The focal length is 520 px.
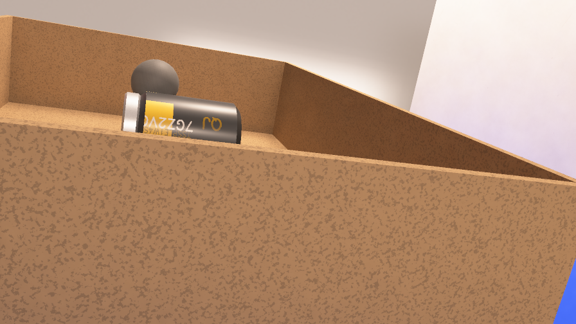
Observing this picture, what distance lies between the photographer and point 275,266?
228 mm

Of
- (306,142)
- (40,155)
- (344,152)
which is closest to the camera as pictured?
(40,155)

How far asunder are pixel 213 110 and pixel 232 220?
31.4 centimetres

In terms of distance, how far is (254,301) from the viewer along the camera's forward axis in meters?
0.230

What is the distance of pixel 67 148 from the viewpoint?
0.624 feet

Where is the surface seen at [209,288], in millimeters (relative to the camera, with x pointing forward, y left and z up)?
(222, 34, -55)

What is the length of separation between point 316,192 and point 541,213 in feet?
0.400

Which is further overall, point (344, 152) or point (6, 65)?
point (6, 65)

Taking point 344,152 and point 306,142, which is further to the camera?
point 306,142

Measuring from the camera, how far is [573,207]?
0.265 metres

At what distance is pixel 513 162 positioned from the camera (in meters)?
0.316

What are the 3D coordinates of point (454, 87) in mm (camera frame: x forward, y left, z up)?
(977, -315, 140)

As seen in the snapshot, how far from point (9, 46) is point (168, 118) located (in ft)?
1.124

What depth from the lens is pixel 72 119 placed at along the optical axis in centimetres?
69.2

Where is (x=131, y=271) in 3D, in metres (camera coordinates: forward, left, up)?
(0.211, 0.064, -0.045)

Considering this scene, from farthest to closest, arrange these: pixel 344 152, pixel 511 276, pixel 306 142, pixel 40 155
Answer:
pixel 306 142
pixel 344 152
pixel 511 276
pixel 40 155

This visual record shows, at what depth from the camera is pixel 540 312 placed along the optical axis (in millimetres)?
280

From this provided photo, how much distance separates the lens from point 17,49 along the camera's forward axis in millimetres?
704

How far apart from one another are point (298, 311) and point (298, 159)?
73mm

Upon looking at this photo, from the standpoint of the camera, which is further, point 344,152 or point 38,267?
point 344,152

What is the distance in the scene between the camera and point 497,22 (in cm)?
89.7

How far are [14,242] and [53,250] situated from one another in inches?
0.54

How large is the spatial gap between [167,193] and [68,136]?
42 mm
